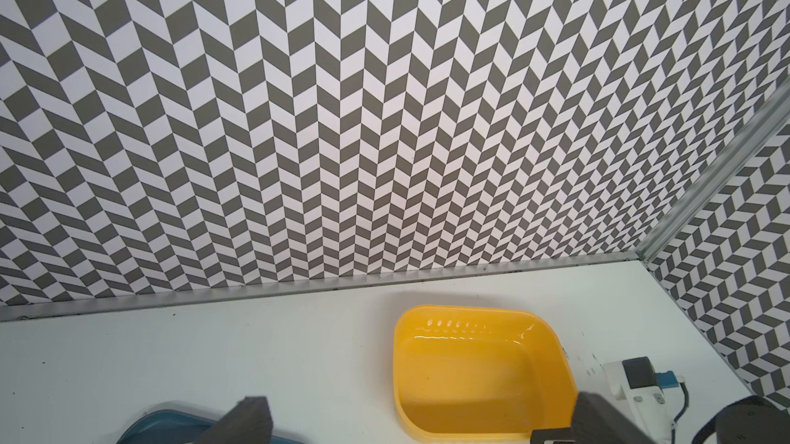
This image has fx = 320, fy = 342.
Relative to the jaws, the side-to-side position of the dark-blue tray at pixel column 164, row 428 is 271 mm to the left.
To point straight at the dark-blue tray, the robot's hand shifts in its camera picture down.
The remaining forward travel before the fingers are even with the dark-blue tray is 161 mm.
